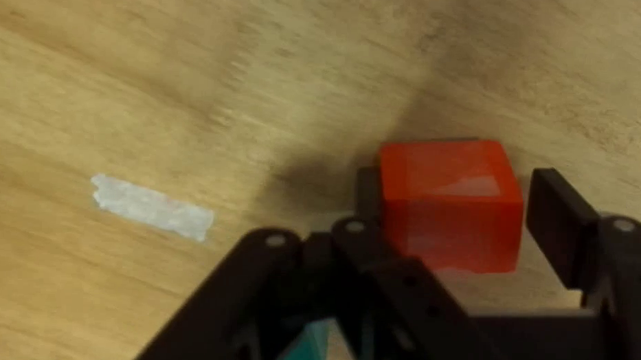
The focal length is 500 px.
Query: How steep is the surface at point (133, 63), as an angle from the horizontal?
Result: 0 deg
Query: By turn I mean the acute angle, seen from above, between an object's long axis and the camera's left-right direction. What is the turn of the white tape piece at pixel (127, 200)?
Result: 19 deg
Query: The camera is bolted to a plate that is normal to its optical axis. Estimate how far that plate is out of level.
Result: 20 deg
